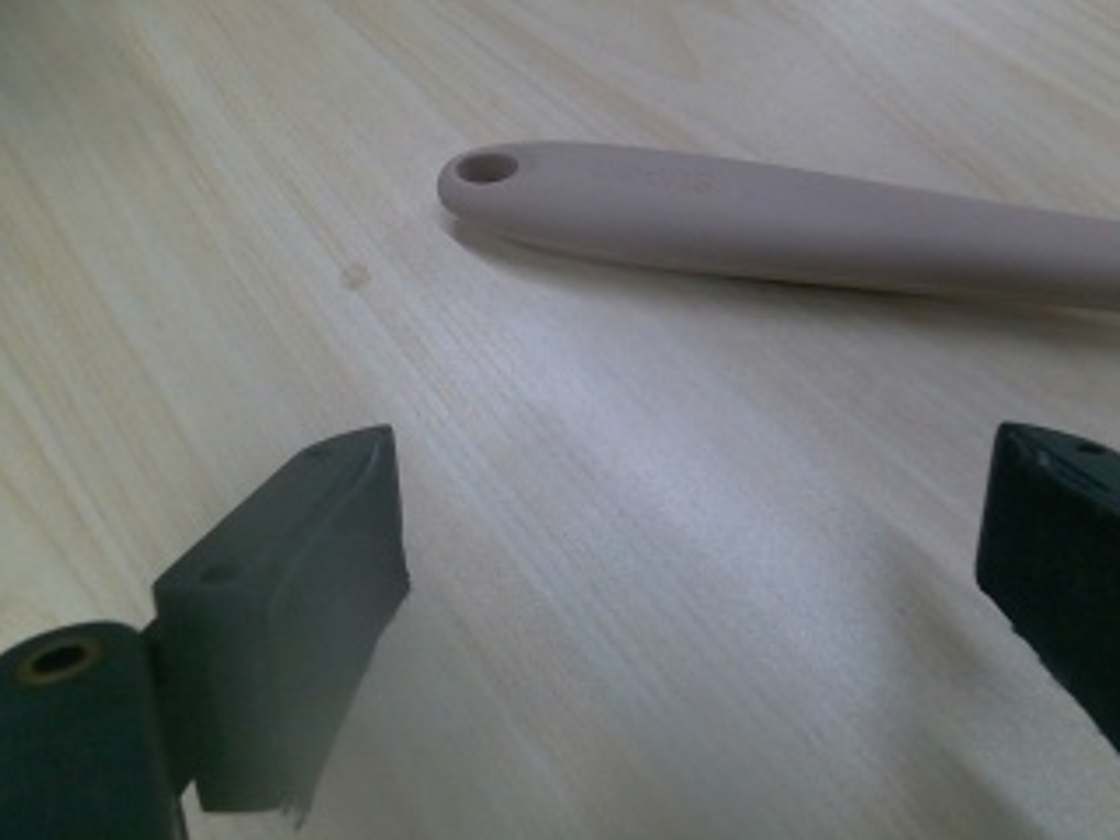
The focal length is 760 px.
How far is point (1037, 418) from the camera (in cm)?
12.5
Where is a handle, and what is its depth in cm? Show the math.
Position in the image: (645, 208)
Endpoints: (897, 287), (908, 190)
Size in the image = sqrt((908 - 897)**2 + (287 - 190)**2) = 98 px
True size ~ 1.7 cm
Depth = focal length * true size / size in the image = 760 * 1.7 / 98 = 13.2 cm
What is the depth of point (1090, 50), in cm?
16.1
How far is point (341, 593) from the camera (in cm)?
7.4
